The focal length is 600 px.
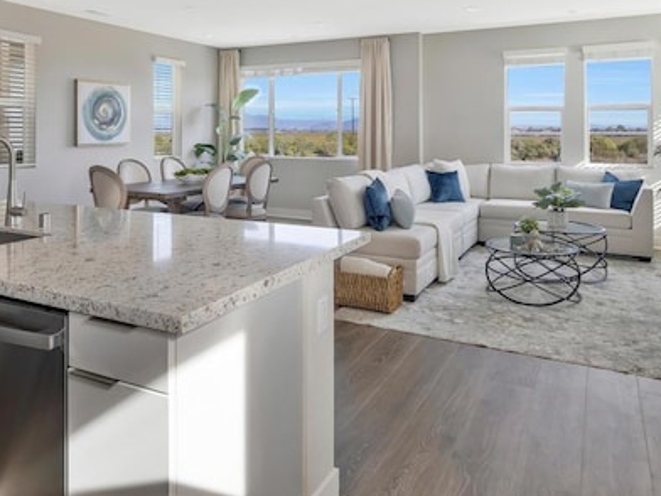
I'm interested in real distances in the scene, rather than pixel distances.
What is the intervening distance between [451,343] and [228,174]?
3028 mm

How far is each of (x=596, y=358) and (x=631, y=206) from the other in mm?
3421

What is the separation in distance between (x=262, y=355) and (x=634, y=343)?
2.96 metres

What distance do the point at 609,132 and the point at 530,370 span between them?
487 cm

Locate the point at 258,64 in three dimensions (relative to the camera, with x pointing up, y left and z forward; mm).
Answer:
(2811, 1100, 9025)

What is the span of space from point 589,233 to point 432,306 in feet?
5.11

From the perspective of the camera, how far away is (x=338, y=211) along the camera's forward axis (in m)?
4.84

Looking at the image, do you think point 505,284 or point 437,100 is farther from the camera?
point 437,100

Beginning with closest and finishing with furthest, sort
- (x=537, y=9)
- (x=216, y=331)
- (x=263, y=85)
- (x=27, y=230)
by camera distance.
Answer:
(x=216, y=331), (x=27, y=230), (x=537, y=9), (x=263, y=85)

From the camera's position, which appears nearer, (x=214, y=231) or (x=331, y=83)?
(x=214, y=231)

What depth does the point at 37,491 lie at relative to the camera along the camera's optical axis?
1.43 m

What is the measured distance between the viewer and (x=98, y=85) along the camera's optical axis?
23.0 feet

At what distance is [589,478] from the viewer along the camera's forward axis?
2.20m

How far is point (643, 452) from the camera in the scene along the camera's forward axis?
238 cm

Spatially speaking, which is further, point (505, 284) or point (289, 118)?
point (289, 118)

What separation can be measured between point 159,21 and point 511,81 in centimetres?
439

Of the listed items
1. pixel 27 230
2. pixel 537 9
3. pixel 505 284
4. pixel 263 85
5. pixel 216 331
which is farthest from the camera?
pixel 263 85

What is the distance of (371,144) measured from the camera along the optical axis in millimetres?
8209

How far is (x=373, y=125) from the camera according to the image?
8.15 metres

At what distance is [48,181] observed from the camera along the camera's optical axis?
6572 mm

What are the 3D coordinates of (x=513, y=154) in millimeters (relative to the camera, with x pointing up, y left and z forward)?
(1208, -2348, 7640)

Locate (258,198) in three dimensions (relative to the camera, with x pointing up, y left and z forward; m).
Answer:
(0.54, 0.77, 6.38)

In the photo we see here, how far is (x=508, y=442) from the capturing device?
2.46 meters
